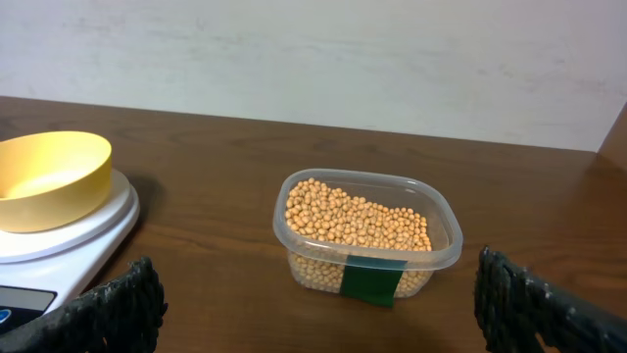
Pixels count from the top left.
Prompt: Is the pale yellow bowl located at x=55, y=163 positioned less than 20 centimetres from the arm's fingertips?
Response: No.

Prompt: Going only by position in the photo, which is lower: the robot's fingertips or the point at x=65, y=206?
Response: The robot's fingertips.

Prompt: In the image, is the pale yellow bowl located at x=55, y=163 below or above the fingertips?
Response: Above.

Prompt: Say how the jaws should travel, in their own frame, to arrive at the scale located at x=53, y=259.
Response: 22.0 centimetres to the left; 10.5 centimetres down; 14.0 centimetres forward.

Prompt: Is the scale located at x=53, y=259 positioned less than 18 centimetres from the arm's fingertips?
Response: No.

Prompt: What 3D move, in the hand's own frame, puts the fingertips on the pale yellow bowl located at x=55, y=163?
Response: 26.6 centimetres to the left; 5.3 centimetres down; 22.8 centimetres forward.

